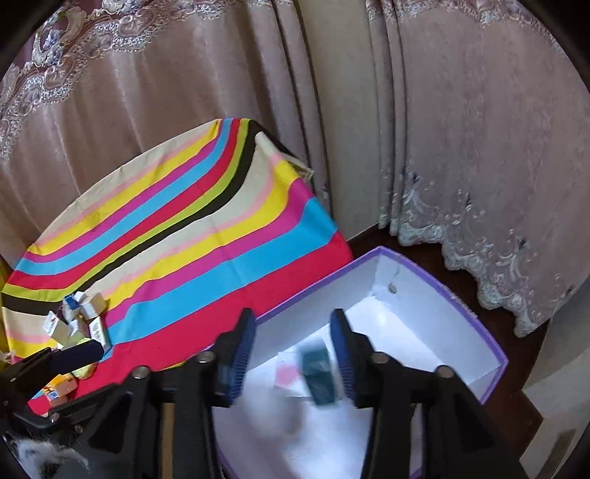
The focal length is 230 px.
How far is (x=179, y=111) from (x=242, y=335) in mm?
699

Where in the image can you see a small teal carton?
(319,376)

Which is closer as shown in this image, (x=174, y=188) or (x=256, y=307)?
(x=256, y=307)

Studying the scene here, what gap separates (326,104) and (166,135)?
1.685 ft

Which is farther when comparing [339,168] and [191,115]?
[339,168]

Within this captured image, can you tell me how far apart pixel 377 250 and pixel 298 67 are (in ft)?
1.74

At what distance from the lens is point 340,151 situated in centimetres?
75.4

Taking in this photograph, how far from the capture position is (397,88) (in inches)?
23.04

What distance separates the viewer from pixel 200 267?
1.161ft

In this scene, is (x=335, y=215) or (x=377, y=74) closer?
(x=377, y=74)

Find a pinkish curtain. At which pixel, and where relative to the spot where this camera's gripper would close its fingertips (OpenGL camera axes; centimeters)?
(461, 128), offset (57.8, 46.5, -39.1)

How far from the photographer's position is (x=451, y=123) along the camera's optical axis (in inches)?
21.24

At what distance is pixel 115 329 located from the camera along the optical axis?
0.29 meters

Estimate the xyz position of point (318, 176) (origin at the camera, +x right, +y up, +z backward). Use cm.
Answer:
(9.1, 26.2, -73.1)

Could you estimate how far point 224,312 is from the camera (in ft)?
0.93

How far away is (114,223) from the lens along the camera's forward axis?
52.9 centimetres

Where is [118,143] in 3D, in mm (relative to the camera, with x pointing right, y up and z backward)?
(-525, 337, -478)

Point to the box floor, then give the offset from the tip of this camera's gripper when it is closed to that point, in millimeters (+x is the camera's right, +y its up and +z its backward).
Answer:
[417,354], offset (191, -116, -156)

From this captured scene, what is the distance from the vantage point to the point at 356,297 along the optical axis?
356 millimetres

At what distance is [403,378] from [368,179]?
38.31 inches
